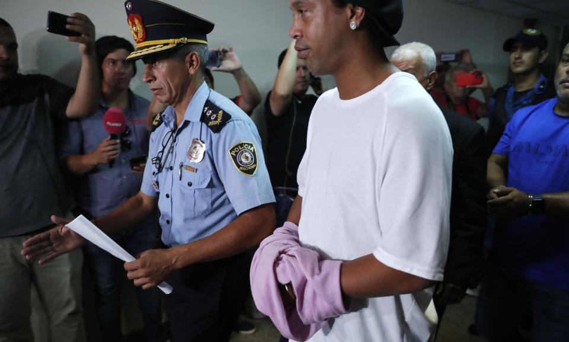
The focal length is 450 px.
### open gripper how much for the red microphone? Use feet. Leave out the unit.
0.3

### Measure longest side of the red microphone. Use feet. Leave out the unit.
0.8

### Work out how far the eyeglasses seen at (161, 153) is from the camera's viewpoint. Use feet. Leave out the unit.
4.6

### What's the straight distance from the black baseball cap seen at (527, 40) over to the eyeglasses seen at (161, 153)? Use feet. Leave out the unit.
7.0

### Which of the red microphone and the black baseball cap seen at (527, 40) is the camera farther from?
black baseball cap

